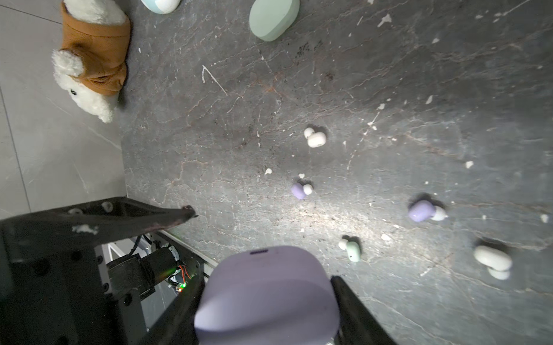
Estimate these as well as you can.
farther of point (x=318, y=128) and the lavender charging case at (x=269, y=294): point (x=318, y=128)
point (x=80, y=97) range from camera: 410 mm
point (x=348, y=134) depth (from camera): 224 mm
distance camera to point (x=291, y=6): 210 mm
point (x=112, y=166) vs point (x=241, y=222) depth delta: 252 mm
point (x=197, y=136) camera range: 352 mm
